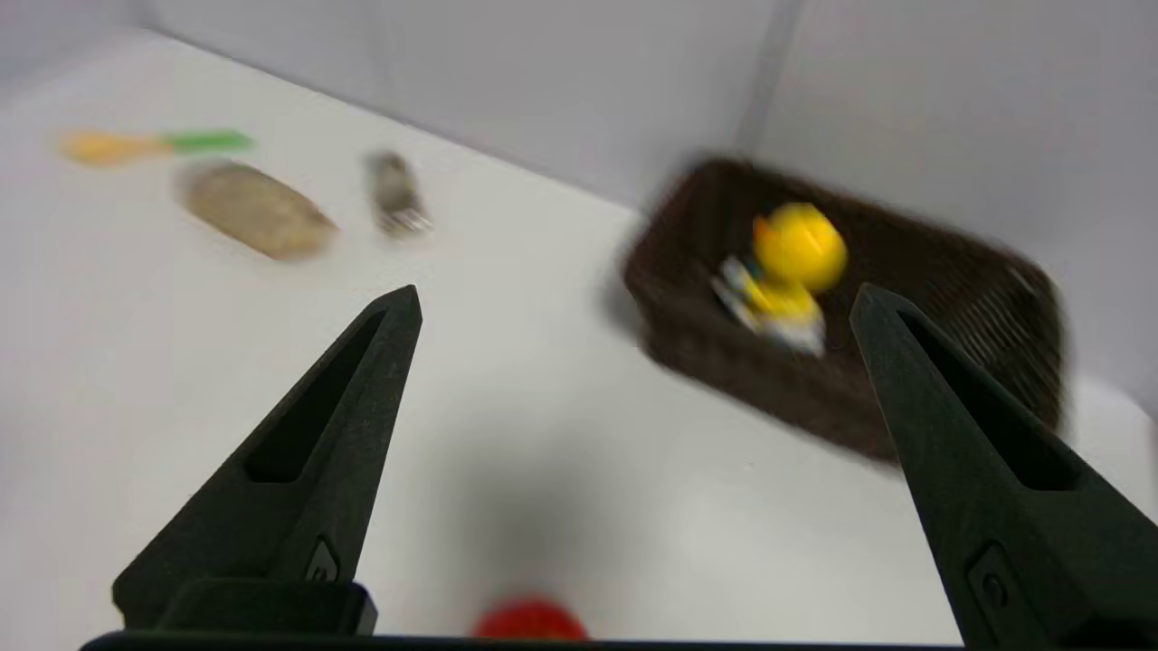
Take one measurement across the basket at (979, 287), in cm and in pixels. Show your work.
Actual size ≈ 19.7 cm
Edge pixels: (812, 432), (887, 210)
Size in pixels = √((887 - 812)² + (432 - 210)²) = 234 px
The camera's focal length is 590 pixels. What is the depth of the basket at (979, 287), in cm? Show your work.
Distance from the camera = focal length · actual size / size in pixels = 590 · 19.7 / 234 = 49.7 cm
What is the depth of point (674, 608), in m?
0.389
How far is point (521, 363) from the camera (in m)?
0.502
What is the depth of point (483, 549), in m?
0.403
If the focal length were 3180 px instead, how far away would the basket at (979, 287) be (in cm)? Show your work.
Distance from the camera = focal length · actual size / size in pixels = 3180 · 19.7 / 234 = 267.7 cm
